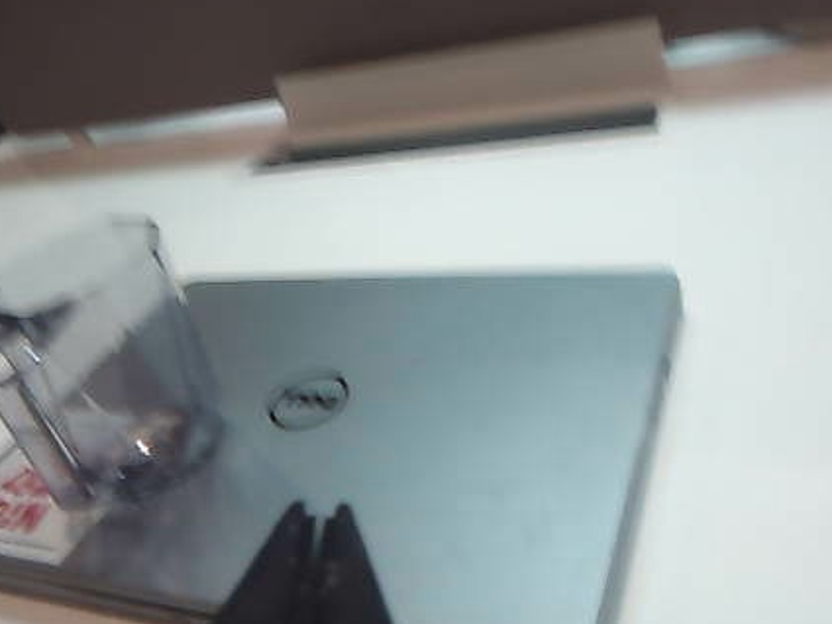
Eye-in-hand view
**Question:** What distance lies between the laptop and the tips of the gripper? No need to be exact.
**Answer:** 308 millimeters.

